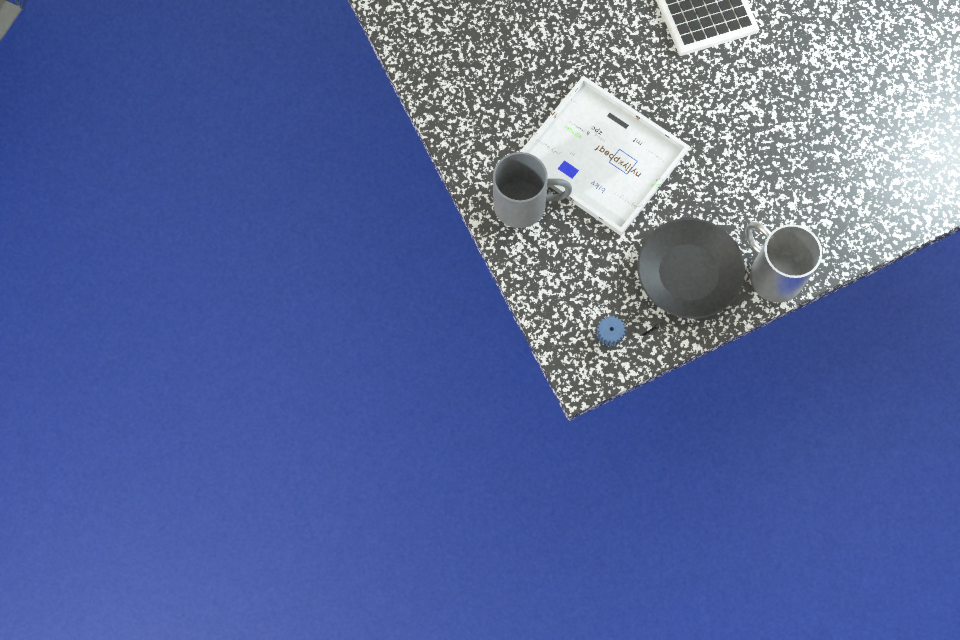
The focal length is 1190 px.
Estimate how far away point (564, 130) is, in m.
1.81
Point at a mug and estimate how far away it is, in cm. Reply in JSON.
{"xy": [787, 257], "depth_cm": 174.1}
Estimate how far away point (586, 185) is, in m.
1.78
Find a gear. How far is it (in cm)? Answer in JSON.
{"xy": [611, 331], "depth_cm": 169.4}
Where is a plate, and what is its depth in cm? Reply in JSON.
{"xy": [691, 268], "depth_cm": 173.8}
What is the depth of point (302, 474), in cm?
257.7
